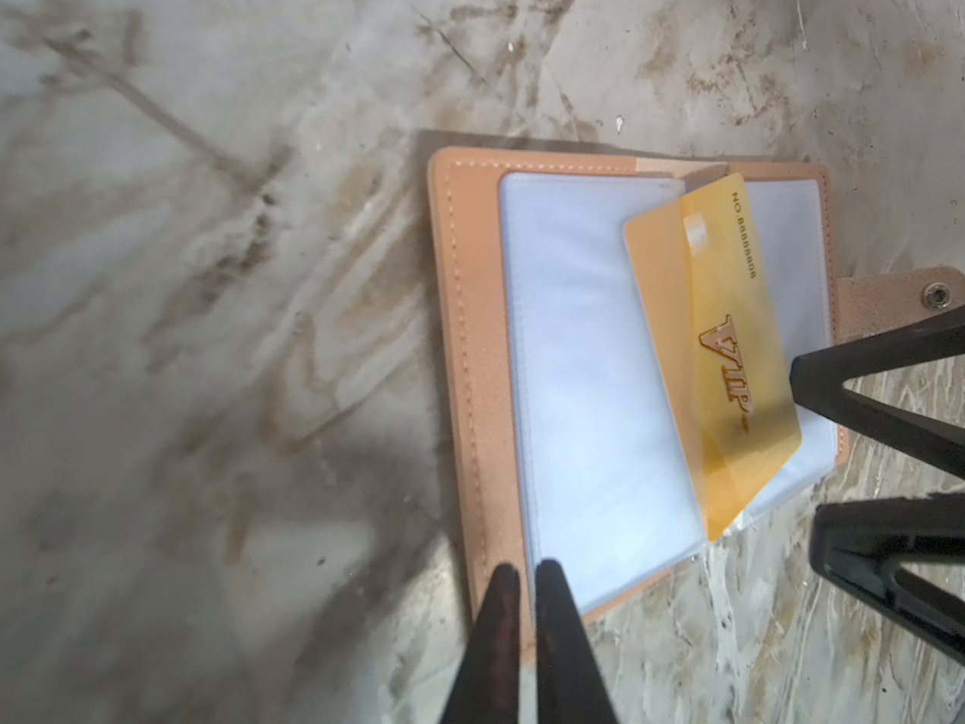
In the pointing direction, the distance still to close between the jaws and the gold card at <691, 242> is 2.7 inches.
The off-center distance of the gold card at <691, 242> from the gripper centerline is 1.8 inches to the right.
